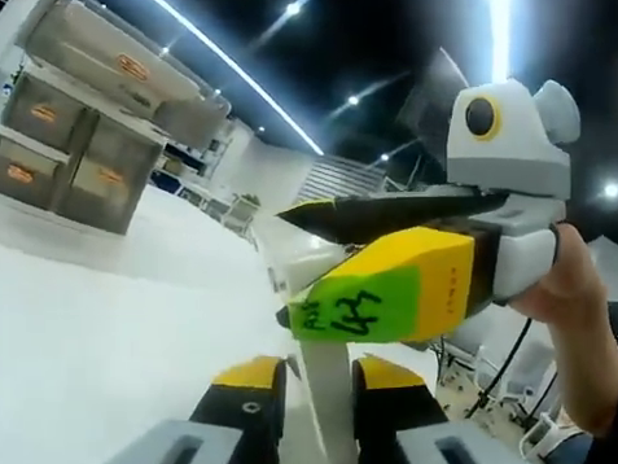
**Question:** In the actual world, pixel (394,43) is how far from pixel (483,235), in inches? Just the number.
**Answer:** 112.2

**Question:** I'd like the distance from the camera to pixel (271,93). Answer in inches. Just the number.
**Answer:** 162.4

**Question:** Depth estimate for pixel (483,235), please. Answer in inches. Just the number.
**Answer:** 2.5

